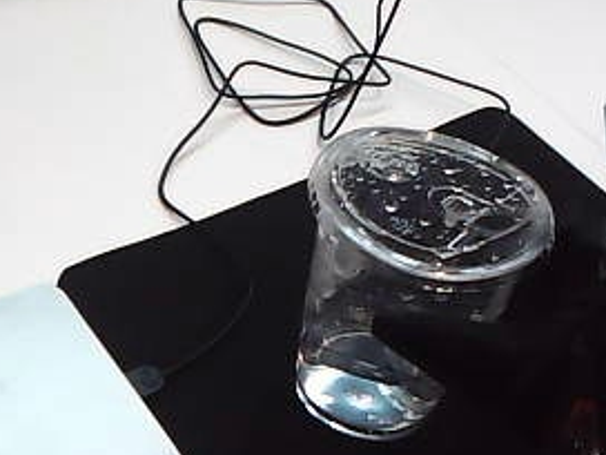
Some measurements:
<question>Who is nearer to the camera, point (72, 56) or point (486, 349)?</question>
<answer>point (486, 349)</answer>
<question>Depth of point (433, 389) from the viewer?</question>
<answer>approximately 44.7 cm</answer>
<question>How far is point (116, 172) beyond point (402, 159) as seen from the camera?</question>
<answer>approximately 14.0 cm</answer>
<question>Please report the distance between the lens and point (440, 76).</question>
<answer>approximately 73.0 cm</answer>
<question>Depth reading at point (108, 197)?</question>
<answer>approximately 55.3 cm</answer>
